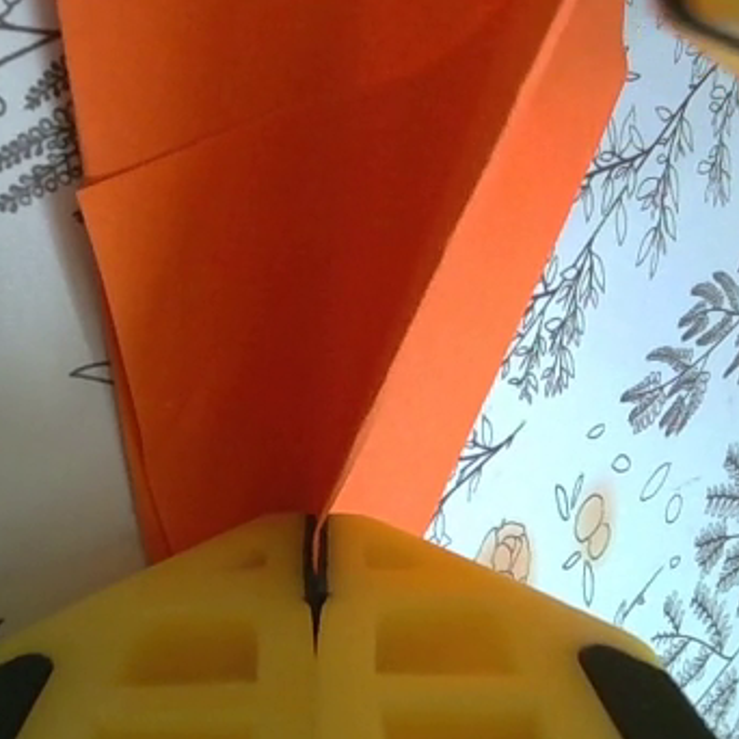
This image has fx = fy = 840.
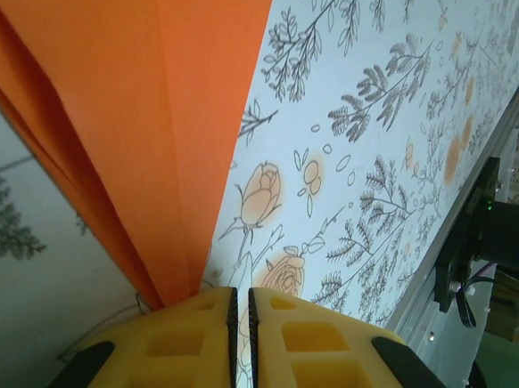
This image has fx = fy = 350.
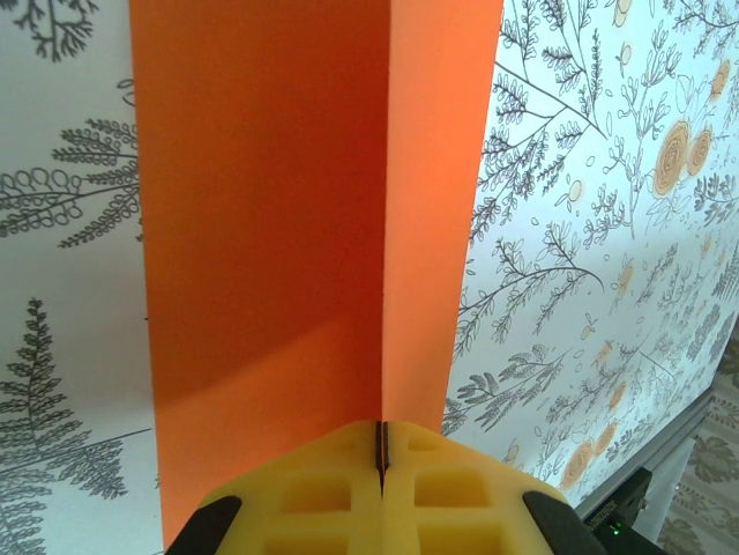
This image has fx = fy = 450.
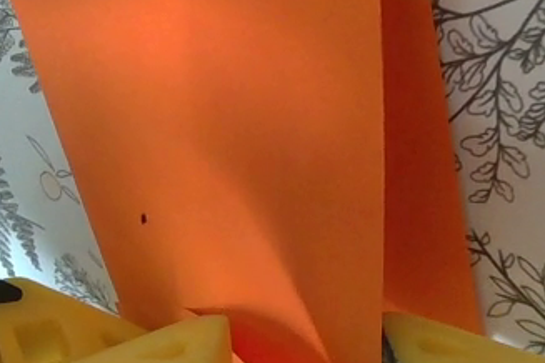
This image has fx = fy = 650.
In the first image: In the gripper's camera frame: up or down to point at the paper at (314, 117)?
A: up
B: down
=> A
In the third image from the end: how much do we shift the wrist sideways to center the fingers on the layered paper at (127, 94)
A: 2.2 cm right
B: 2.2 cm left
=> B
